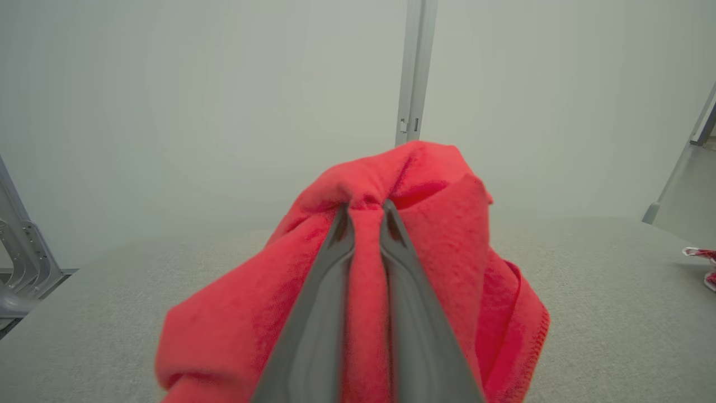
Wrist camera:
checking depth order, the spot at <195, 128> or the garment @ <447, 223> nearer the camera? the garment @ <447, 223>
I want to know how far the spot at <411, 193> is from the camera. 0.104 metres
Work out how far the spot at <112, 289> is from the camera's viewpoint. 0.330 metres
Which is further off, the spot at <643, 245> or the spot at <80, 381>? the spot at <643, 245>
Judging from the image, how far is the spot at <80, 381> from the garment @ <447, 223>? 0.347 metres
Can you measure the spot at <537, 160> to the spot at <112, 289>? 1.009 metres
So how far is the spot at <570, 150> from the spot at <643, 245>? 0.446 metres
